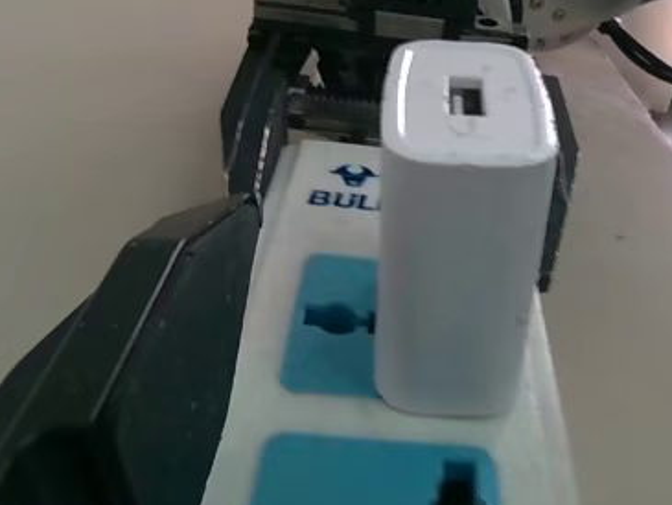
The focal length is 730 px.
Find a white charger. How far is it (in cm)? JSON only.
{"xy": [470, 139], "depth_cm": 10.4}
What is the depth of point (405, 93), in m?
0.110
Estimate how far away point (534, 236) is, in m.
0.110
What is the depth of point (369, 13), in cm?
20.4
